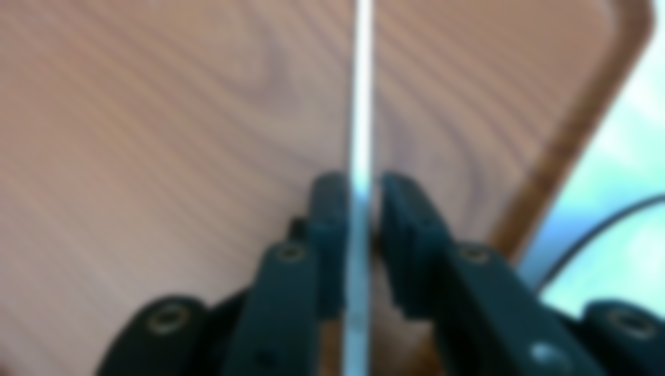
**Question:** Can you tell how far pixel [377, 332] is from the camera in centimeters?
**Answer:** 10.7 cm

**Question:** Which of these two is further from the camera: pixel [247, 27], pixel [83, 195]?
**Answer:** pixel [247, 27]

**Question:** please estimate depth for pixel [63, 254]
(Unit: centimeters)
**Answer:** 10.1 cm

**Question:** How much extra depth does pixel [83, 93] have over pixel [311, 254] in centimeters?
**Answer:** 4.2 cm

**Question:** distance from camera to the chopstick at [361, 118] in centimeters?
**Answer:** 12.2 cm

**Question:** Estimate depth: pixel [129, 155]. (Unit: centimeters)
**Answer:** 11.0 cm

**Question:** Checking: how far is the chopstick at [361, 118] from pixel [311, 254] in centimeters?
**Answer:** 6.6 cm

